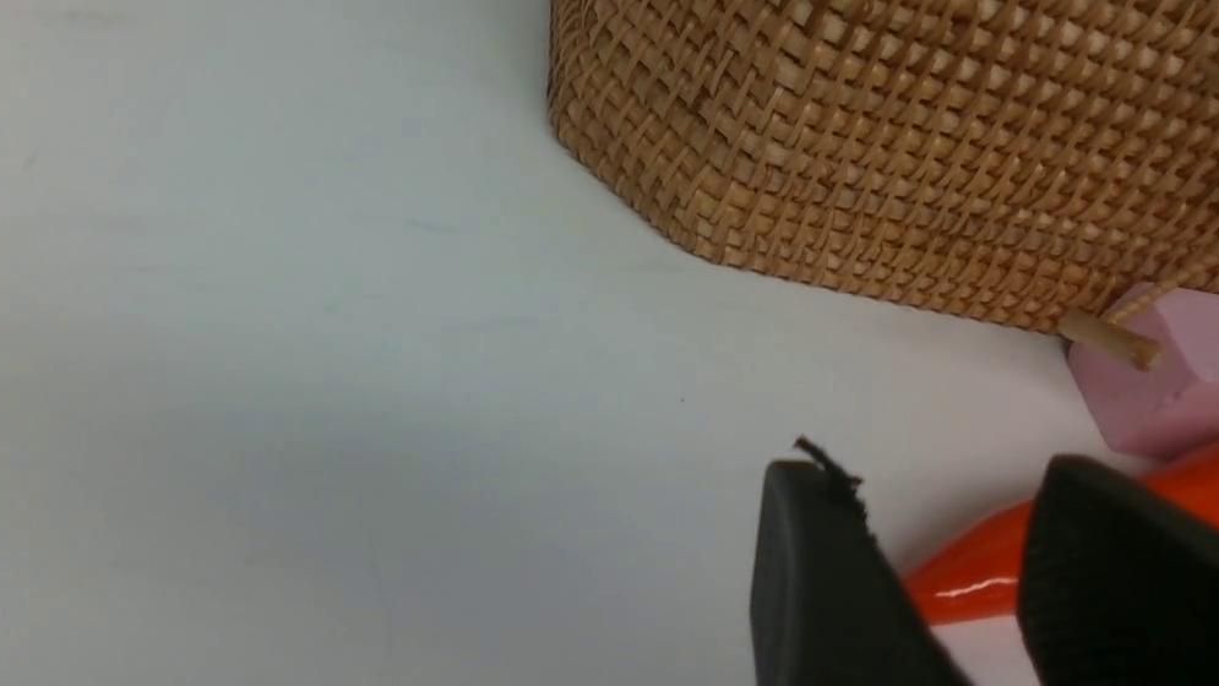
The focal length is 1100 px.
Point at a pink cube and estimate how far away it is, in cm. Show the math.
Location: (1166, 408)
Opposite edges: (1144, 310), (1212, 440)
Size in pixels = √((1212 - 1144)² + (440 - 310)²) = 147 px
Actual size ≈ 3.8 cm
Distance from the camera = focal length × actual size / size in pixels = 1100 × 3.8 / 147 = 28.4 cm
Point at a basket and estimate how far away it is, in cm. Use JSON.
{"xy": [917, 77], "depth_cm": 26.5}
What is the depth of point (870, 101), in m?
0.27
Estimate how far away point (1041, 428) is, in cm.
30.6
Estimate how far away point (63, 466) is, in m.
0.21
